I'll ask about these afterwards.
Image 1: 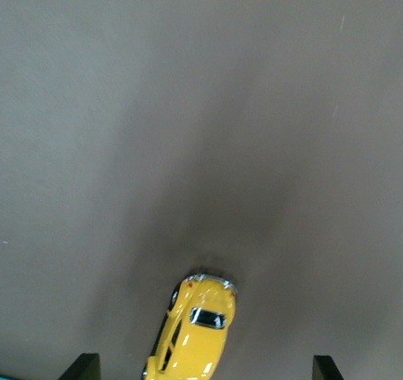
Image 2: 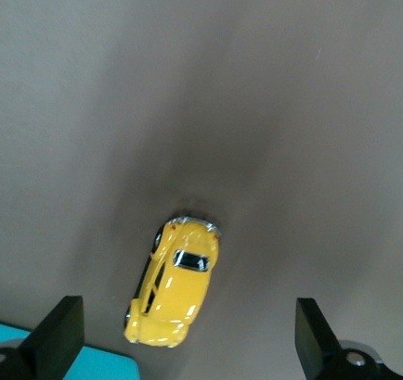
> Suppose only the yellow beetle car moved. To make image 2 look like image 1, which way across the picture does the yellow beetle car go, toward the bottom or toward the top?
toward the bottom
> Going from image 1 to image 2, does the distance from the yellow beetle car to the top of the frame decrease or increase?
decrease
